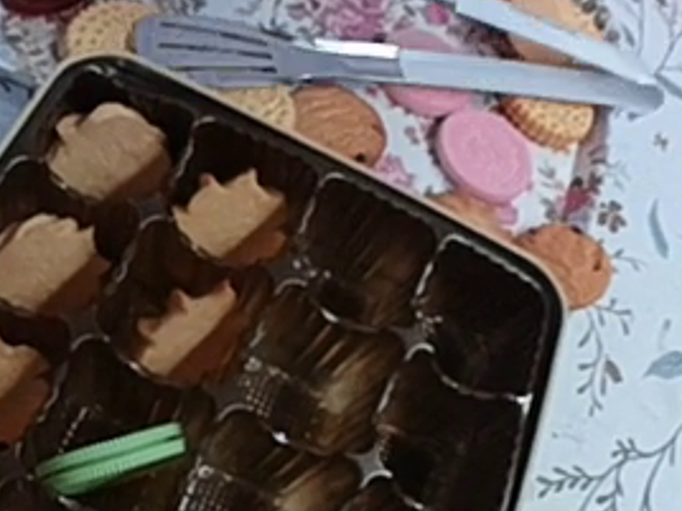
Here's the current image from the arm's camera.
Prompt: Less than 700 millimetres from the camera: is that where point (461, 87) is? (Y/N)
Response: Y

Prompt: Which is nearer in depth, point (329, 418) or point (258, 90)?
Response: Point (329, 418)

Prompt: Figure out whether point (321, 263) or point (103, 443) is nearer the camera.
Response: Point (103, 443)

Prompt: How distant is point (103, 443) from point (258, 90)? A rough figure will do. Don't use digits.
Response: One hundred fifty-eight millimetres

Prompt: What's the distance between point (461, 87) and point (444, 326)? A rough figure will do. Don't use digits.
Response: One hundred seventeen millimetres

